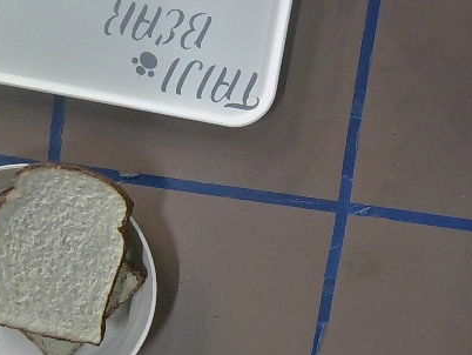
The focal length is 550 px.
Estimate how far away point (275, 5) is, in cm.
44.1
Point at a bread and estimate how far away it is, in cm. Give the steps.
Position in the image: (49, 256)
Edges: (29, 330), (72, 167)
Apparent size = sqrt((72 - 29)^2 + (330 - 167)^2) = 169 px
Physical size ≈ 13.3 cm
Depth = focal length * physical size / apparent size = 550 * 13.3 / 169 = 43.3 cm
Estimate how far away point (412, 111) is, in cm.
45.6
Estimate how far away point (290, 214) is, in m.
0.463
